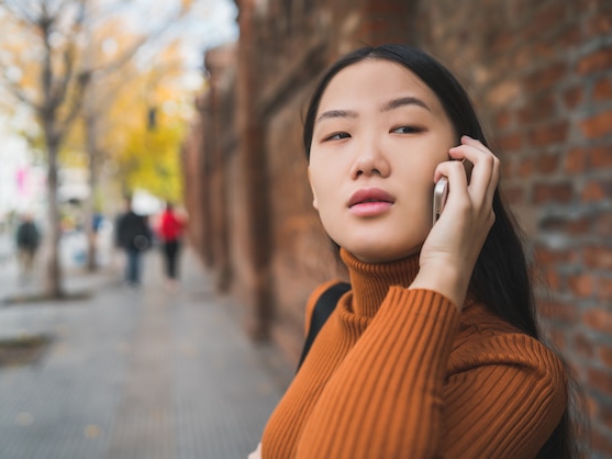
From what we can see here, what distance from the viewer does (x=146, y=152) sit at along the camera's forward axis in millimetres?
28792

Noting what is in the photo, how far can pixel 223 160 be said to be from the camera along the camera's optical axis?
42.6 feet

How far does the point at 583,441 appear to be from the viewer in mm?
2330

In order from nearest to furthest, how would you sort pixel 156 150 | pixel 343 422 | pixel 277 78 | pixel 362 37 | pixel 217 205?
1. pixel 343 422
2. pixel 362 37
3. pixel 277 78
4. pixel 217 205
5. pixel 156 150

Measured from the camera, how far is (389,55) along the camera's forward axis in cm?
134

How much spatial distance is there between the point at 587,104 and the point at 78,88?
11.0m

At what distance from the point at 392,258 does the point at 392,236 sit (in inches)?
2.8

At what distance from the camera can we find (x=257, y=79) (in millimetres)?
8066

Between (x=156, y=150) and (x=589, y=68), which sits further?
(x=156, y=150)

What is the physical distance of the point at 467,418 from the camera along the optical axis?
1056 mm

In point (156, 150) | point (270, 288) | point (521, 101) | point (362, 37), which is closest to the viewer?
point (521, 101)

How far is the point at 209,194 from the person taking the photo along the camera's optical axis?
57.7 feet

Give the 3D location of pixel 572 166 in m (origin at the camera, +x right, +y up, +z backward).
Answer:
(1.17, 0.28, -2.57)

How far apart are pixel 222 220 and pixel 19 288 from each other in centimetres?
587

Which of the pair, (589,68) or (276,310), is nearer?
(589,68)

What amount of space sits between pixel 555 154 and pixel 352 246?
1819 millimetres

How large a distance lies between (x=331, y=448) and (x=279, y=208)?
21.0ft

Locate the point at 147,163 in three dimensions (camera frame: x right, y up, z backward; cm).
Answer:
(-889, 373, -3275)

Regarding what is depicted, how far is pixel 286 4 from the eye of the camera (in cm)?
628

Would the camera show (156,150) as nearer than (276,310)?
No

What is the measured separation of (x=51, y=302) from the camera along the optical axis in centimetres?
1151

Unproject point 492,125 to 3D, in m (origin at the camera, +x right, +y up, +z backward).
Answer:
(1.02, 0.57, -3.19)

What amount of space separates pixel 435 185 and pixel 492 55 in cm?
224
